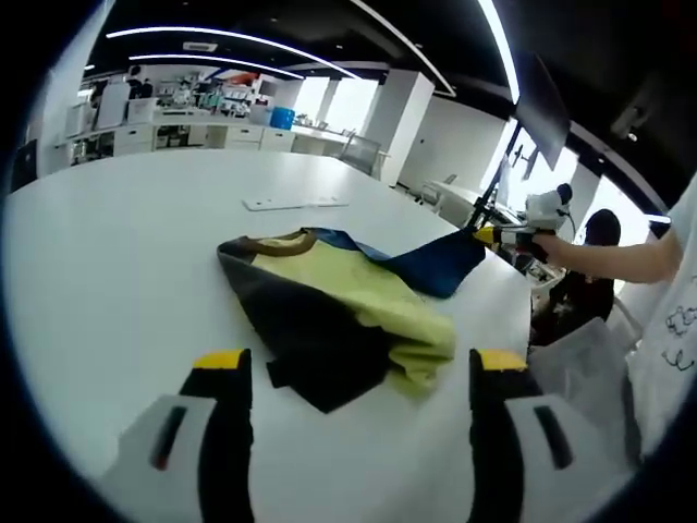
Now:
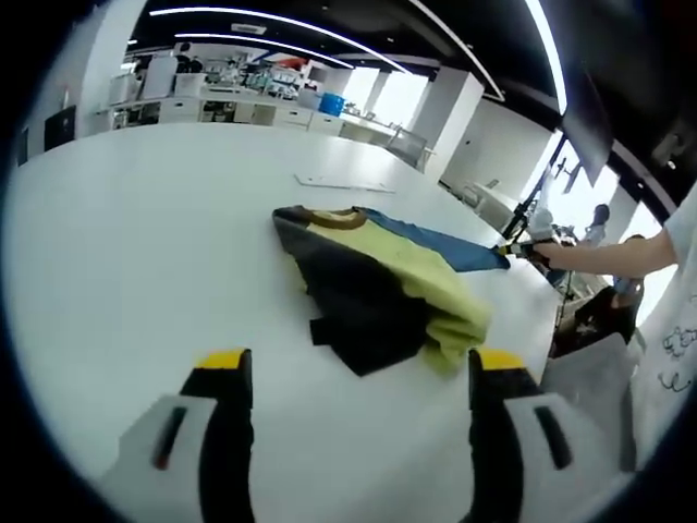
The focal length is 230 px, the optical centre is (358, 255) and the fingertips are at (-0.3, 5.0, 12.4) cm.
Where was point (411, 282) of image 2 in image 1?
[364, 312]
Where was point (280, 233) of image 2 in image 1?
[226, 270]
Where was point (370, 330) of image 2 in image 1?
[330, 365]
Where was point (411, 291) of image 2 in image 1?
[365, 320]
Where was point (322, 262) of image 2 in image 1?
[269, 298]
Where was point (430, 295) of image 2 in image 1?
[386, 323]
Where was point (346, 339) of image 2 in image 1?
[306, 376]
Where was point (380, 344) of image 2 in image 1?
[343, 377]
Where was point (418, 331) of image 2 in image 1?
[381, 357]
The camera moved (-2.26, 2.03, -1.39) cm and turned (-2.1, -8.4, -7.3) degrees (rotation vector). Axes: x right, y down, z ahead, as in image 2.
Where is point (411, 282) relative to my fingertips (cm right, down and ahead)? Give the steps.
Same point in image 1: (364, 312)
Lens distortion: small
With the camera's turn undone = (364, 312) rotated by (2.1, 8.4, 7.3) degrees = (391, 306)
Shift in y = 306 − 282 = 24 px
Pixels from centre = 306 − 255 = 51 px
Depth = (focal length × move down − pixels from centre × move ahead) / shift = (230 × 2.03 − 51 × (-1.39)) / 24 = (466.9 − (-70.89)) / 24 = 537.79 / 24 = 22.4 cm
Right of the camera ≈ 5.3 cm
Down from the camera ≈ 2.7 cm
Offset = (right, down, depth) − fingertips = (5.3, 2.7, 22.4) − (-0.3, 5.0, 12.4) = (5.6, -2.3, 10.0) cm
Is that point where the fingertips would close? no
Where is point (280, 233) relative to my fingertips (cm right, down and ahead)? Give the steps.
Same point in image 1: (226, 270)
Lens distortion: too large to triangulate
Estimated depth ≈ 29.7 cm
Right of the camera ≈ -10.5 cm
Down from the camera ≈ -2.9 cm
Offset = (right, down, depth) − fingertips = (-10.5, -2.9, 29.7) − (-0.3, 5.0, 12.4) = (-10.2, -7.9, 17.3) cm
Is that point where the fingertips would close? no
